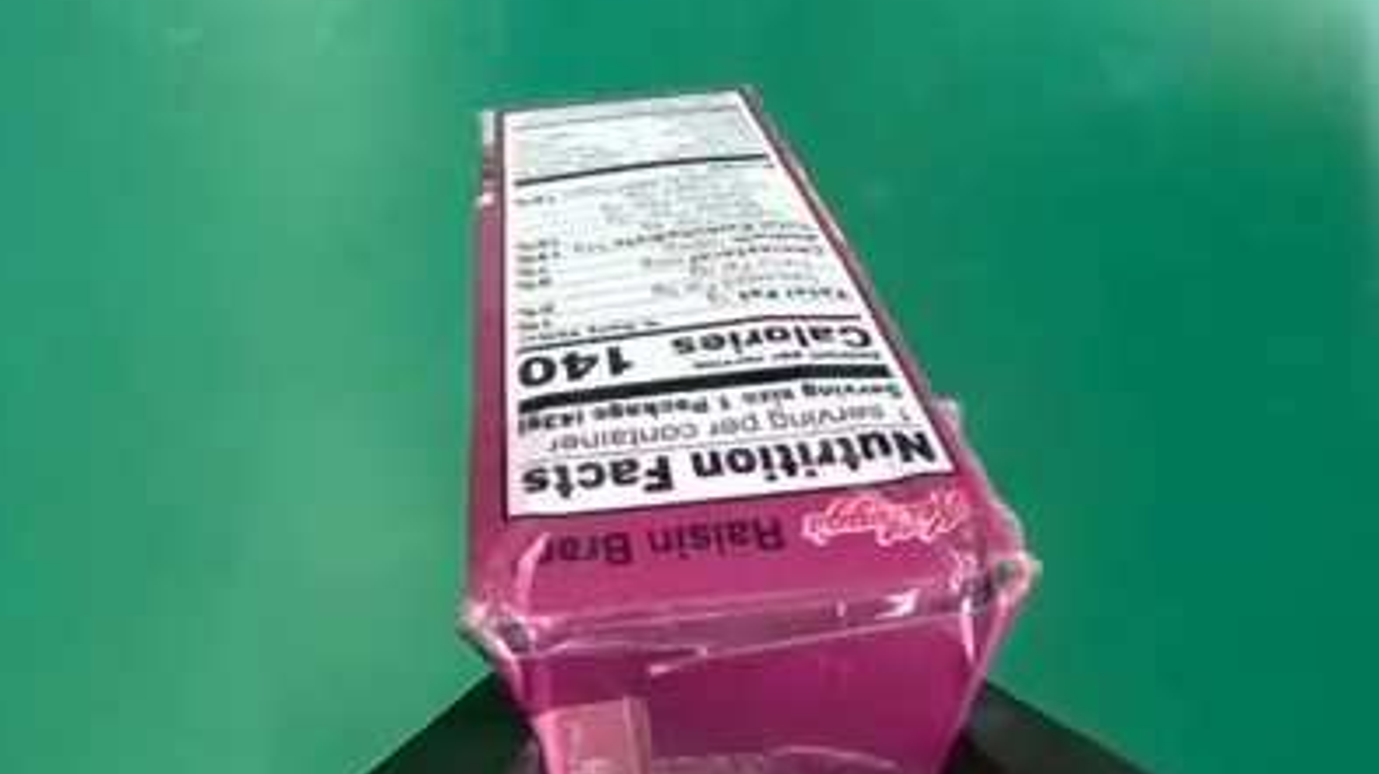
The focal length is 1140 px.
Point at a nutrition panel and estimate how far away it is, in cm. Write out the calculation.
Location: (670, 306)
Edge pixels: (504, 317), (855, 282)
Span in pixels = √((855 − 504)² + (317 − 282)²) = 353 px
Real span ≈ 3.3 cm
Depth = focal length × real span ÷ span in pixels = 1140 × 3.3 ÷ 353 = 10.7 cm
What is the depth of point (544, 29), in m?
0.293
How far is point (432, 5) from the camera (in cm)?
29.0
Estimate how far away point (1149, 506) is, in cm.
29.9
